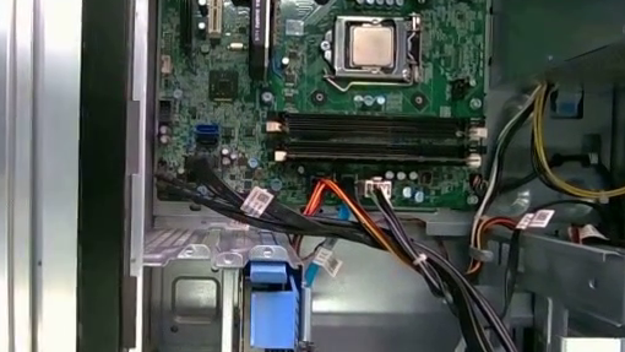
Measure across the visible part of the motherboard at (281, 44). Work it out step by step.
Actual size ≈ 24.3 cm
Opposite edges: (161, 42), (485, 48)
Size in pixels = √((485 - 161)² + (48 - 42)²) = 324 px
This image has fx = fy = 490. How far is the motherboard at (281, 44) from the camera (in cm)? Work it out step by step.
Depth = focal length × actual size / size in pixels = 490 × 24.3 / 324 = 36.8 cm
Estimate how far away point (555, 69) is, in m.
0.305
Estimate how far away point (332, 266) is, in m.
0.324
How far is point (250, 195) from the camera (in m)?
0.291
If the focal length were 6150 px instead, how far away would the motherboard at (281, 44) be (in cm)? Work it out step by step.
Depth = focal length × actual size / size in pixels = 6150 × 24.3 / 324 = 461.2 cm
